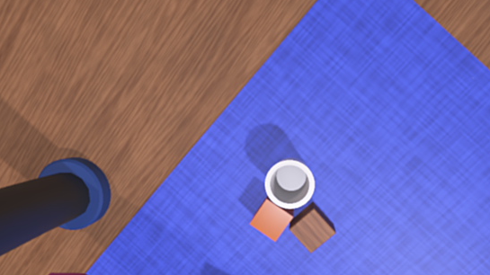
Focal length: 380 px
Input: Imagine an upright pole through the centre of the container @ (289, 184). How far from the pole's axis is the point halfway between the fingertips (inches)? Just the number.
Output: 1.0
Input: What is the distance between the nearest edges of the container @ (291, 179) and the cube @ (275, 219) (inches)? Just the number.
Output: 0.3
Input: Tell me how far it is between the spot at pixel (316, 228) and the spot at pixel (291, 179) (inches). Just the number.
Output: 2.6
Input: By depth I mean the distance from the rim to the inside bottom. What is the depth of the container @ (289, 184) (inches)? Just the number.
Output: 2.1
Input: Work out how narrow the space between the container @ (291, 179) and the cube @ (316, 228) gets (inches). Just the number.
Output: 0.6
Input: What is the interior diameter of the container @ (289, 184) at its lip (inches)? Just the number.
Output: 1.6
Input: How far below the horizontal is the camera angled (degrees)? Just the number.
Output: 81
